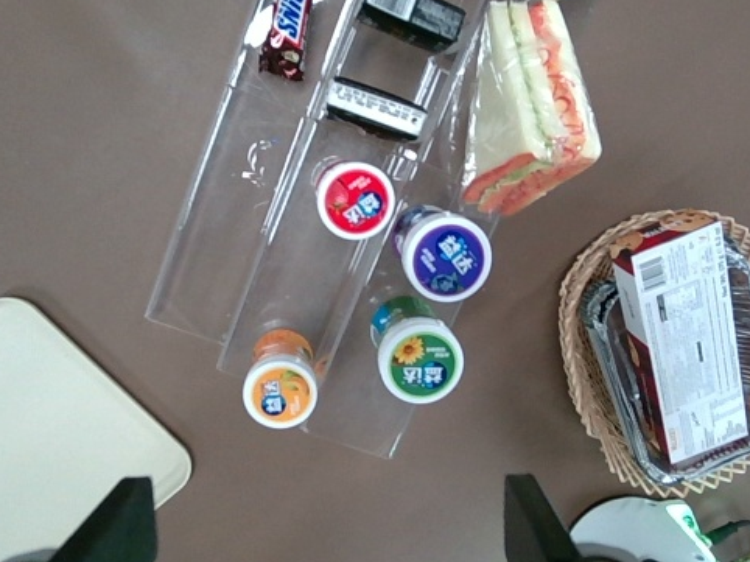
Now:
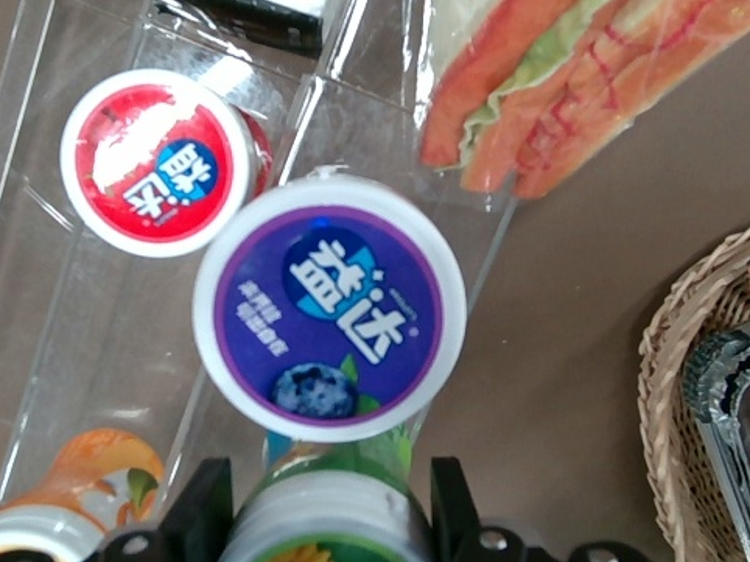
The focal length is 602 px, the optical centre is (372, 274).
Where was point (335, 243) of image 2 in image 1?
[452, 236]
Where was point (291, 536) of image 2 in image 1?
[432, 333]
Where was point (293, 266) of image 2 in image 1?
[439, 243]
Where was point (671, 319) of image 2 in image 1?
[576, 275]
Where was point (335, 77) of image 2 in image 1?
[423, 161]
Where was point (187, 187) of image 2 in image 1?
[369, 211]
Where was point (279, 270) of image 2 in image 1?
[434, 244]
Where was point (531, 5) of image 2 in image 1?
[514, 165]
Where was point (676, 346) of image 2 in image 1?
[576, 287]
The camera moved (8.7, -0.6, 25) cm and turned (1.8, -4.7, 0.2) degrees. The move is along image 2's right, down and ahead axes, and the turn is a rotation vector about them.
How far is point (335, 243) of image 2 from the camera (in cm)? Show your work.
Same point in image 1: (452, 236)
Lens distortion: small
Without the rotation = (452, 236) rotated by (-1.8, 4.7, -0.2) degrees = (503, 254)
Shift in x = 503 - 335 = 168 px
Pixels from centre = 503 - 372 = 131 px
Depth = (focal length · move right - pixels from centre · move ahead) / shift = (602 · 8.7 - 131 · 25) / 168 = (5237.4 - 3275) / 168 = 1962.4 / 168 = 11.7 cm
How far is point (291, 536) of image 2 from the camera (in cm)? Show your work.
Same point in image 1: (432, 333)
Lens distortion: small
Without the rotation = (432, 333) rotated by (-1.8, 4.7, -0.2) degrees = (483, 353)
Shift in x = 483 - 291 = 192 px
Pixels from centre = 483 - 372 = 111 px
Depth = (focal length · move right - pixels from centre · move ahead) / shift = (602 · 8.7 - 111 · 25) / 192 = (5237.4 - 2775) / 192 = 2462.4 / 192 = 12.8 cm
